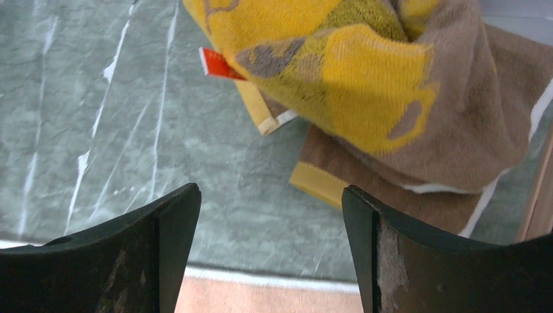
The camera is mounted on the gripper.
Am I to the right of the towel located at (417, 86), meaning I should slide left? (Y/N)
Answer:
N
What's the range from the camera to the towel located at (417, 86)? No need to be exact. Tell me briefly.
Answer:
Looks like 4 in.
